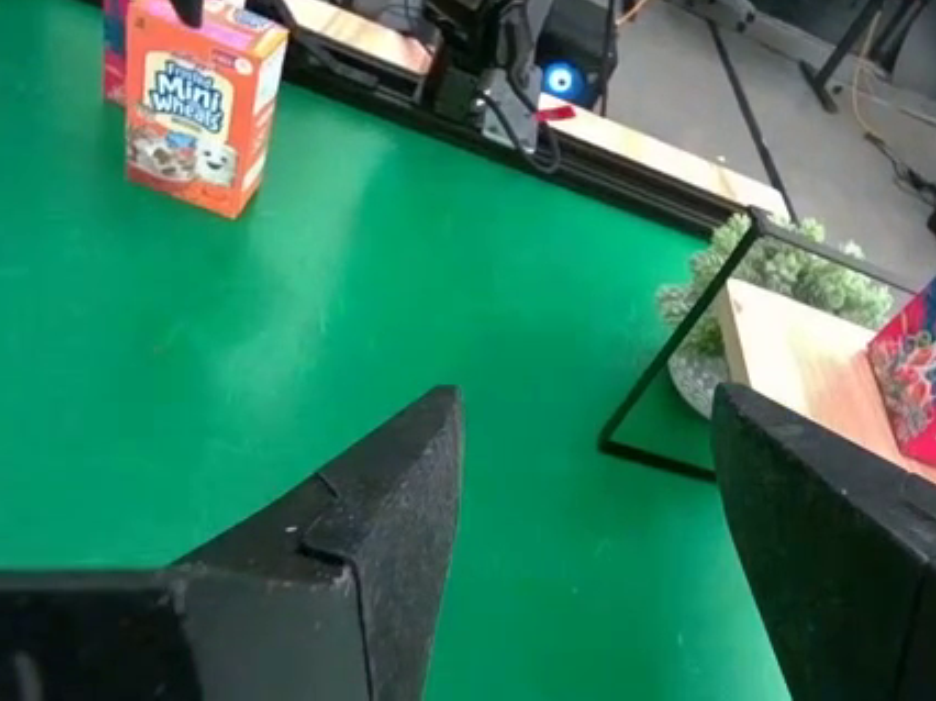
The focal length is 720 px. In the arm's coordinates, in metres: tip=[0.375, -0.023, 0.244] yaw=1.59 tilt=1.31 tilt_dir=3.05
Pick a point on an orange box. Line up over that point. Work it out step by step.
Orange box: pixel (201, 71)
Going straight down, the gripper lands: below the picture
Error right in the picture ≈ -0.165 m
Error up in the picture ≈ 0.324 m
Picture right, in the arm's axes = (cos(yaw), sin(yaw)) = (cos(1.59), sin(1.59)) = (-0.019, 1.000)
Picture up, in the arm's axes = (-sin(yaw), cos(yaw)) = (-1.000, -0.019)
Move = error right × picture right + error up × picture up = -0.165 × (-0.019, 1.000) + 0.324 × (-1.000, -0.019) = (-0.321, -0.171) m
New position = tip + move = (0.375, -0.023) + (-0.321, -0.171) = (0.054, -0.194) m
Length of the move = √((-0.321)² + (-0.171)²) = 0.364 m
Lined up before the move (within 0.02 m)? 0.364 ≥ 0.02, so no
